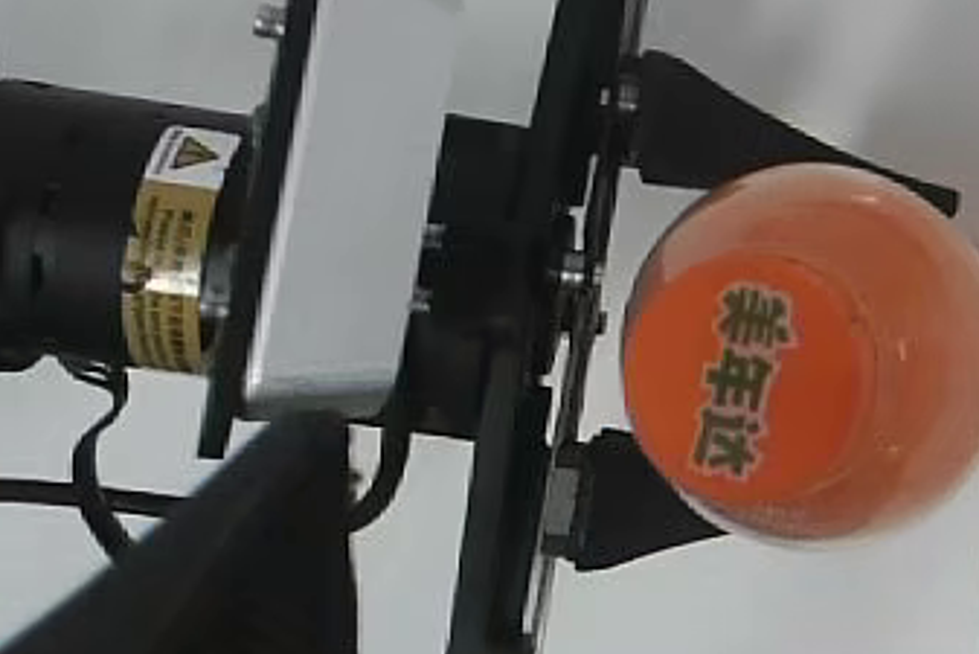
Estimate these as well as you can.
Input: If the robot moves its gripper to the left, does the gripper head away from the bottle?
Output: yes
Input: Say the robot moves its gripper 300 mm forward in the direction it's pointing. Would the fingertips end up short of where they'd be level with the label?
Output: no
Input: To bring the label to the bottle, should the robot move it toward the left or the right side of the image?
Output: right
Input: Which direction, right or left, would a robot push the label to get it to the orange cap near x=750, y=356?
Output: right
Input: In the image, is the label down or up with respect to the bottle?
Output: up
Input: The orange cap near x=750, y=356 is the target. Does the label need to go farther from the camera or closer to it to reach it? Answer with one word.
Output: closer
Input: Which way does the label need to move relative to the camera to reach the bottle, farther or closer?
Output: closer
